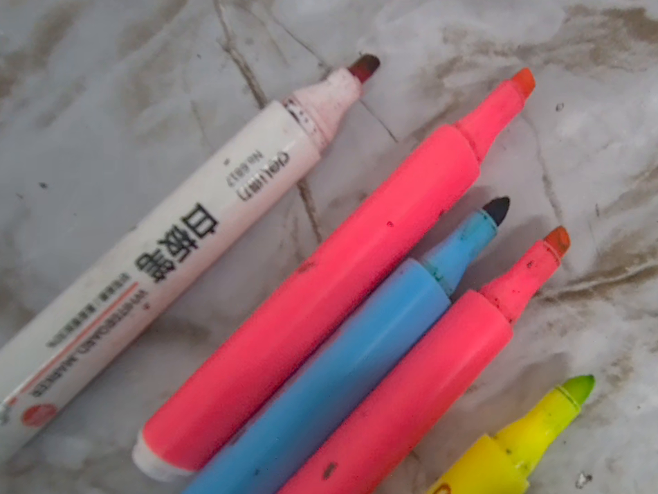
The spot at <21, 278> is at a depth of 13.9 cm.
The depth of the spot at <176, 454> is 10.6 cm.
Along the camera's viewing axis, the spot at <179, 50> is 14.5 cm out.
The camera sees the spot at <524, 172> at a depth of 11.7 cm.
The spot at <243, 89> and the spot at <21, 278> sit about 7.0 cm from each other.
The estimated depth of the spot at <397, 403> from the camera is 9.9 cm.
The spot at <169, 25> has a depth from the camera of 14.7 cm.
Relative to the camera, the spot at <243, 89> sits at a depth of 13.9 cm.
